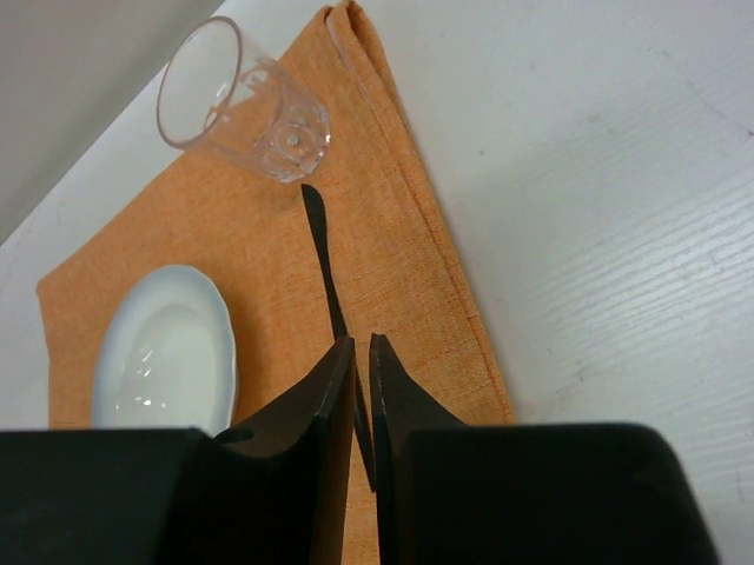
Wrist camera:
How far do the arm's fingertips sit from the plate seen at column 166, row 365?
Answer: 28.2 cm
